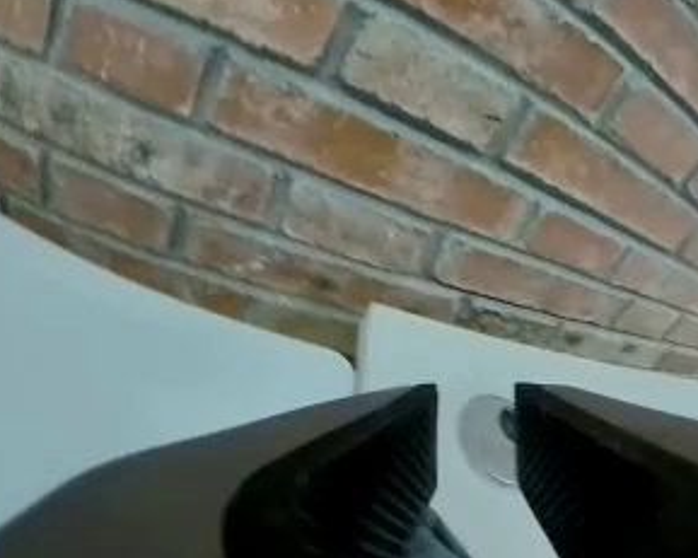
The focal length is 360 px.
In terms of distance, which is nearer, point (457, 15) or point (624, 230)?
point (457, 15)

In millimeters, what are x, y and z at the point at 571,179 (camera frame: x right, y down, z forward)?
(165, -73, 233)

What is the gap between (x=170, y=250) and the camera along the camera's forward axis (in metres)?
0.303

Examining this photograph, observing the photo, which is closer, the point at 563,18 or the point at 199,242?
the point at 563,18

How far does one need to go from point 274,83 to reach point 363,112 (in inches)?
2.27

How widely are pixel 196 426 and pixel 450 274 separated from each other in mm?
213

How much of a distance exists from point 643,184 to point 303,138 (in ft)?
0.896

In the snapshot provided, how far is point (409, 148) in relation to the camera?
23.0cm

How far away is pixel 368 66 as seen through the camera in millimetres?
197

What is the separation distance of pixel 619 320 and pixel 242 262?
0.395 m

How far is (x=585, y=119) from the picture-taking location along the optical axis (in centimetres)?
19.9

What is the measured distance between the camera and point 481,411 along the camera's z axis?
22.8 cm

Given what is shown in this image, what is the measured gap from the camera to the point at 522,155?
0.735 feet

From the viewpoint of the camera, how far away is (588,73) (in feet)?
0.582

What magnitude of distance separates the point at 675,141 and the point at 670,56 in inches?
2.94

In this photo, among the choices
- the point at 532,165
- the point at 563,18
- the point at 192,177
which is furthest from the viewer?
the point at 192,177

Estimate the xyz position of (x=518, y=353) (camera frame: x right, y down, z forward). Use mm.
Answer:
(134, 66, 279)

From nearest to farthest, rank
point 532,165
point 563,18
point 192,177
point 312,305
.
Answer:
point 563,18, point 532,165, point 192,177, point 312,305

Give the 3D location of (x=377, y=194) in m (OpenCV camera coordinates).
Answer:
(0.019, -0.059, 0.256)

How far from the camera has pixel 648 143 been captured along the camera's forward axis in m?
0.203

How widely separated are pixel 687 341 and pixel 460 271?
0.409m

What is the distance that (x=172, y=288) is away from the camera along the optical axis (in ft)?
1.089

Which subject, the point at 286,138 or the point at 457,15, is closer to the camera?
the point at 457,15
